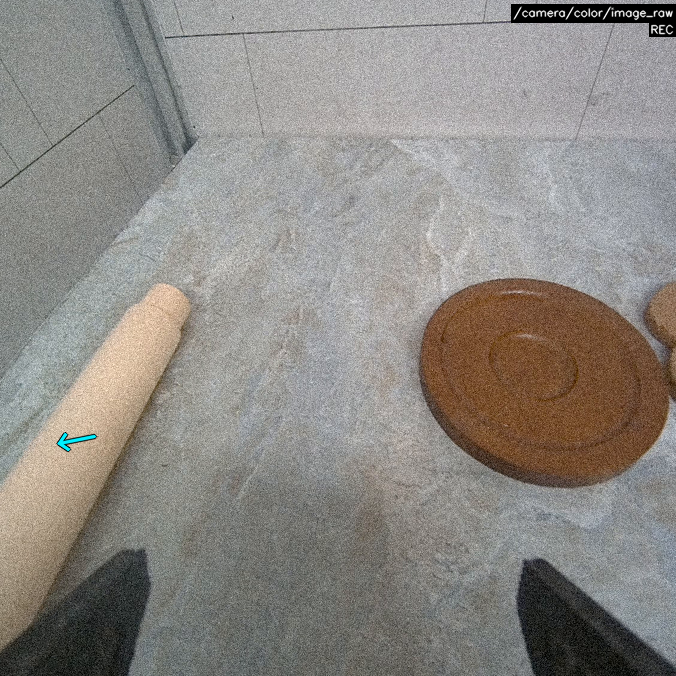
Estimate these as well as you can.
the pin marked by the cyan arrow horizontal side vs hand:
left
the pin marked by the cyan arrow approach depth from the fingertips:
7.3 cm
